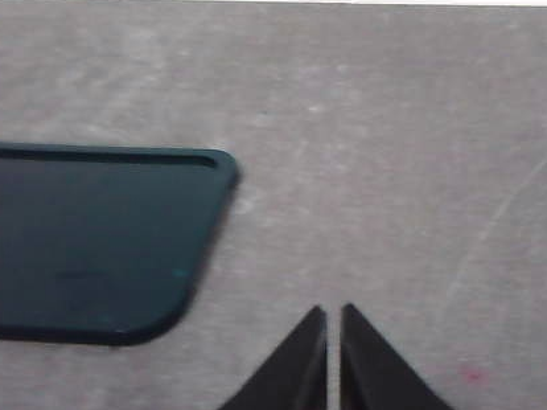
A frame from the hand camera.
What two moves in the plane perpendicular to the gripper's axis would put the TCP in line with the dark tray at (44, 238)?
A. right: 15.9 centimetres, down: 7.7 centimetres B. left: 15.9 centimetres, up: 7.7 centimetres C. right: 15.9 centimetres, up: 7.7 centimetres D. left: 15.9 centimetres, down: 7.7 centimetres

D

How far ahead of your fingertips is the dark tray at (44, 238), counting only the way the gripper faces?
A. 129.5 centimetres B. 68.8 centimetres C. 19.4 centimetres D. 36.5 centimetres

C

